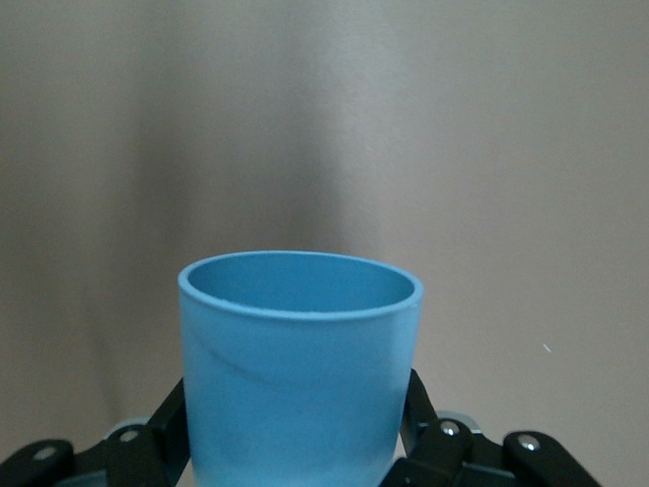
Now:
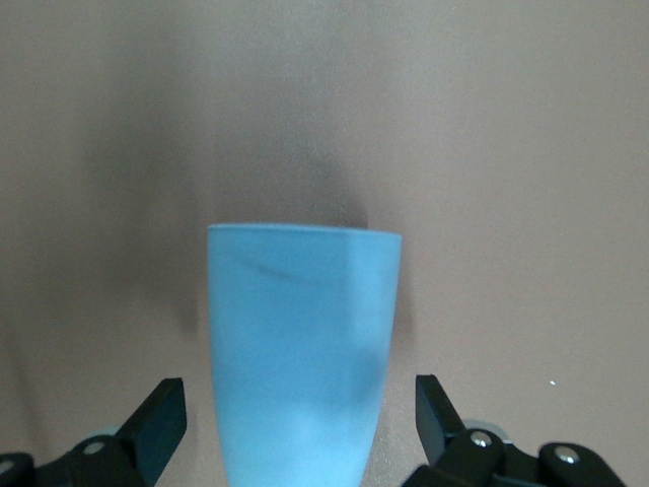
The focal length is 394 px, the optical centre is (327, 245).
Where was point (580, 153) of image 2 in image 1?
[564, 157]
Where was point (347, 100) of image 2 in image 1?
[370, 123]
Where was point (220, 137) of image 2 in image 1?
[272, 156]
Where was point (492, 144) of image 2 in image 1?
[489, 153]
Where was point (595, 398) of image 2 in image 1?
[584, 357]
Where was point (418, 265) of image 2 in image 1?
[431, 251]
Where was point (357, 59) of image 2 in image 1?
[377, 90]
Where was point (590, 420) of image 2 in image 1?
[580, 375]
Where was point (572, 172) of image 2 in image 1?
[558, 173]
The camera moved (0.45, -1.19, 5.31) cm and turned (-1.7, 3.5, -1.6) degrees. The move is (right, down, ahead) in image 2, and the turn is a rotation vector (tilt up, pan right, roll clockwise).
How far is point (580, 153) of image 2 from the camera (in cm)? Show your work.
Match in image 1: (564, 157)
Lens distortion: small
Without the rotation = (564, 157) rotated by (1.7, -3.5, 1.6) degrees = (536, 154)
Disparity in x = 536 - 580 = -44 px
Pixels from centre = 536 - 327 = 209 px
Depth = (focal length * move right - pixels from centre * move ahead) / disparity = (394 * 0.45 - 209 * 5.31) / (-44) = (177.3 - 1109.79) / (-44) = -932.49 / (-44) = 21.2 cm
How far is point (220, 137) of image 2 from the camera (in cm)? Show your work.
Match in image 1: (272, 156)
Lens distortion: small
Without the rotation = (272, 156) rotated by (1.7, -3.5, 1.6) degrees = (249, 141)
Disparity in x = 249 - 220 = 29 px
Pixels from centre = 249 - 327 = -78 px
Depth = (focal length * move right - pixels from centre * move ahead) / disparity = (394 * 0.45 - (-78) * 5.31) / 29 = (177.3 - (-414.18)) / 29 = 591.48 / 29 = 20.4 cm
